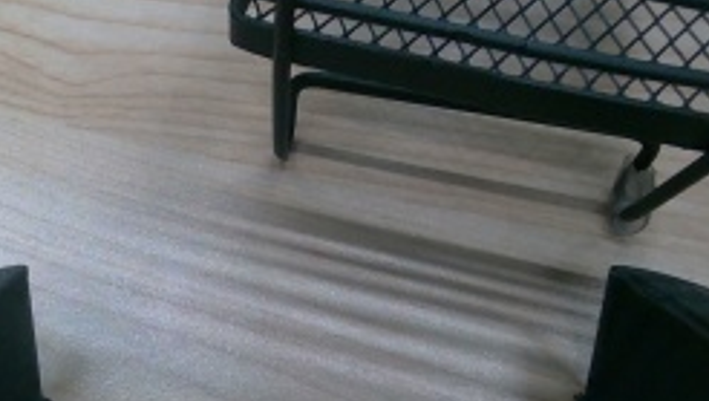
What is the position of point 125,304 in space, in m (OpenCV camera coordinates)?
(-0.038, 0.017, 0.100)

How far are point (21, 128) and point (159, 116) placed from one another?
0.090 feet

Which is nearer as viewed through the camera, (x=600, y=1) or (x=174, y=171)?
(x=174, y=171)

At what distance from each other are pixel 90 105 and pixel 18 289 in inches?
2.20

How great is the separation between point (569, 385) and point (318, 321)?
0.041 m

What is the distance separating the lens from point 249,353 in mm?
98

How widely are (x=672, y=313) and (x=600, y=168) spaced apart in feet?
0.172

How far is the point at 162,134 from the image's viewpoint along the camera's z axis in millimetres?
120

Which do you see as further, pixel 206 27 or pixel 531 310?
pixel 206 27

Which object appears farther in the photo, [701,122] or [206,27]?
[206,27]

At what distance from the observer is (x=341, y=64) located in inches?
3.80

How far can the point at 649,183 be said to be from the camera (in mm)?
124

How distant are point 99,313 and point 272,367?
0.100 ft

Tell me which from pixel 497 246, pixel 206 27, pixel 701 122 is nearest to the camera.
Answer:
pixel 701 122

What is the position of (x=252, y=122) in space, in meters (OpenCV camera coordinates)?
(-0.020, -0.015, 0.124)

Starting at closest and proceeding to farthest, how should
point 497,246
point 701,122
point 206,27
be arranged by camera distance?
1. point 701,122
2. point 497,246
3. point 206,27

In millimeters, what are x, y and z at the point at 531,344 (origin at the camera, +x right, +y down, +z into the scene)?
(28, 24, 106)

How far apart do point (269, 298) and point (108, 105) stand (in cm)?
5.3

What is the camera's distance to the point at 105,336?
96mm

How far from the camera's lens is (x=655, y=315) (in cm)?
8.2

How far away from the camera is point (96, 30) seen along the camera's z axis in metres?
0.133

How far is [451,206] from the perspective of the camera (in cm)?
11.9

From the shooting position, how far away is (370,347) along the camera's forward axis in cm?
10.2
